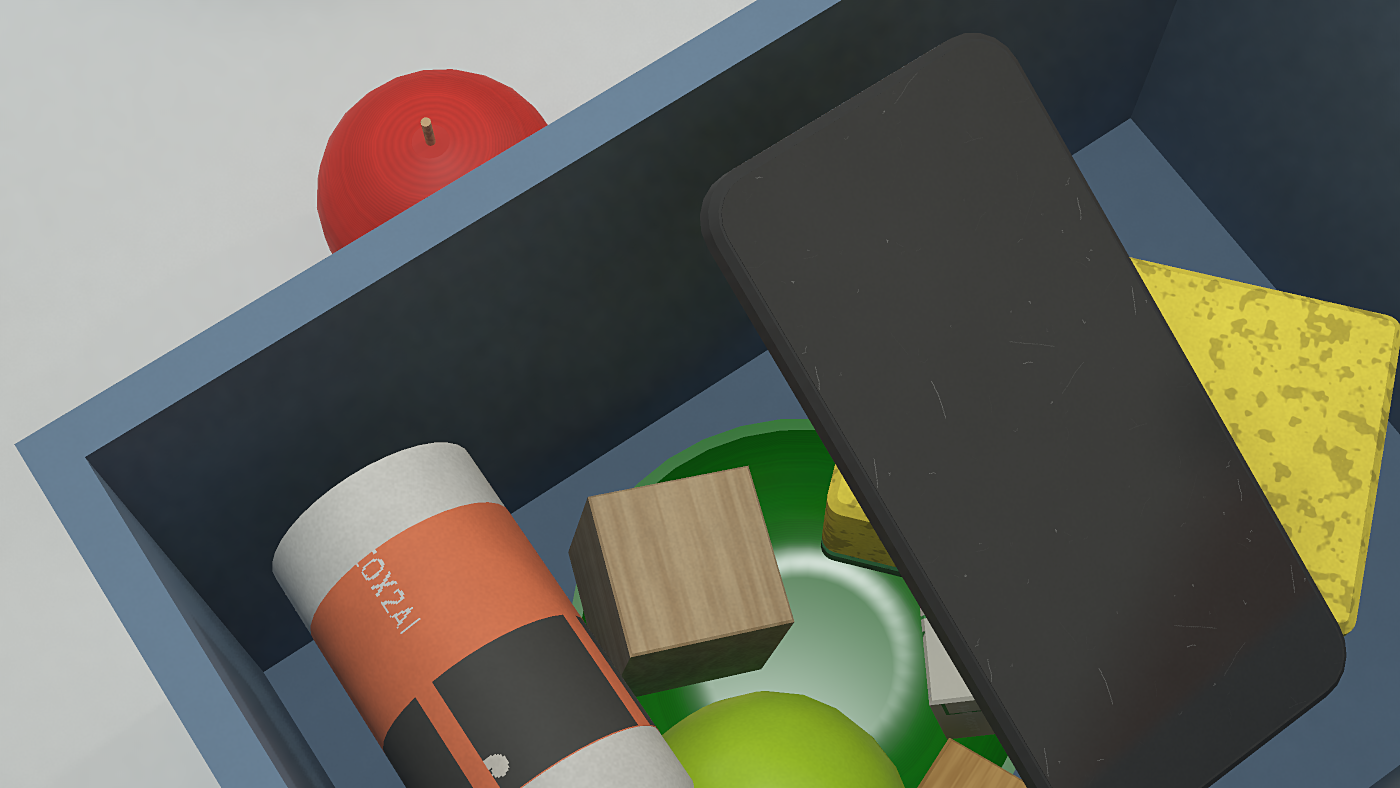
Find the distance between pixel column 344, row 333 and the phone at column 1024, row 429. 13.1 cm
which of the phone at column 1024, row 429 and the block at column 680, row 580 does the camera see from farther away the block
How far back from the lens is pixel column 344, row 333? 40.6 cm
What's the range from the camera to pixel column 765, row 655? 50.6 cm
